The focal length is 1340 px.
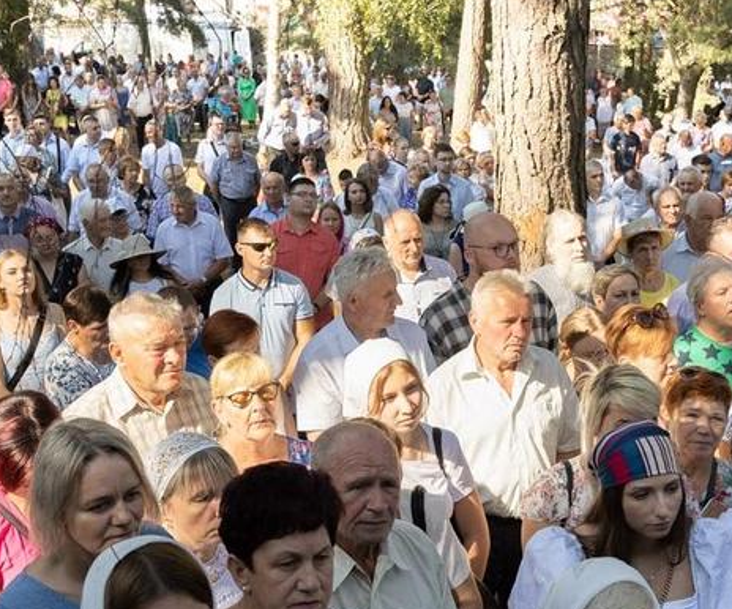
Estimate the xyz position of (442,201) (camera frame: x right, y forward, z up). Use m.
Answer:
(0.59, 10.41, 0.79)

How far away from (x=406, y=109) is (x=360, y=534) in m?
29.1

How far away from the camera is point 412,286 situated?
783 cm

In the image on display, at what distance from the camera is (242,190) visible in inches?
636

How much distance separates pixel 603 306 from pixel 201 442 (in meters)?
2.90

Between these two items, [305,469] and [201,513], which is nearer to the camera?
[305,469]

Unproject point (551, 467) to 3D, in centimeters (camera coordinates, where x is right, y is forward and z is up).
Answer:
(70, 499, -61)

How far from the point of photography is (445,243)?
33.8 ft

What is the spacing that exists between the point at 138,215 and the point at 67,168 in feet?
9.85

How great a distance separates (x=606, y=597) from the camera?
2990 millimetres

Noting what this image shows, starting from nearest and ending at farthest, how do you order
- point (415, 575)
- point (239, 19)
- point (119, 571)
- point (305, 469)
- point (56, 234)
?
1. point (119, 571)
2. point (305, 469)
3. point (415, 575)
4. point (239, 19)
5. point (56, 234)

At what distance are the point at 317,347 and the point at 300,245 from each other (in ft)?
13.0

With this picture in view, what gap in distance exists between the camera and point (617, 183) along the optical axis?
47.8ft

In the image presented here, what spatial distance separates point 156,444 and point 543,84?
3640mm

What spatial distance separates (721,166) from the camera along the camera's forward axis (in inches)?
728

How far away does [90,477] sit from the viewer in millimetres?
3426

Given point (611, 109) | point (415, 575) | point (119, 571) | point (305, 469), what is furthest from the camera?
point (611, 109)

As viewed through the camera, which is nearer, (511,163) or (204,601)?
(204,601)

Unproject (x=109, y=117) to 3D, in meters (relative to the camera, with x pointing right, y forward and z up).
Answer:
(-3.95, 21.26, 2.87)

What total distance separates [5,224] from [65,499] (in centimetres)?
741

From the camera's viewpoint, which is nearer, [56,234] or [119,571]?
[119,571]

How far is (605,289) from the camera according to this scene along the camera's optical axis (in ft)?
21.3

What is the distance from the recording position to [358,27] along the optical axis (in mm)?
21038
